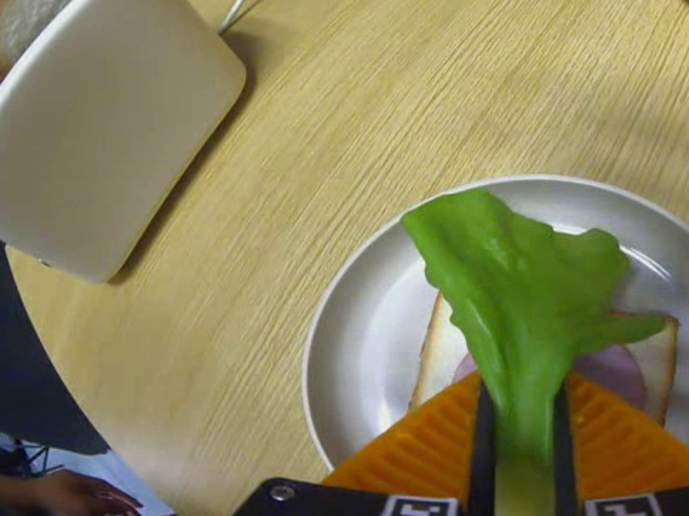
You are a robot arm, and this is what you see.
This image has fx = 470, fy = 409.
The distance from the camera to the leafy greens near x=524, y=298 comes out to 139 millimetres.
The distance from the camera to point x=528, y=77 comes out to 241 millimetres.
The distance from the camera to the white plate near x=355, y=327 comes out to 220 millimetres.
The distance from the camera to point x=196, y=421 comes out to 274 millimetres.
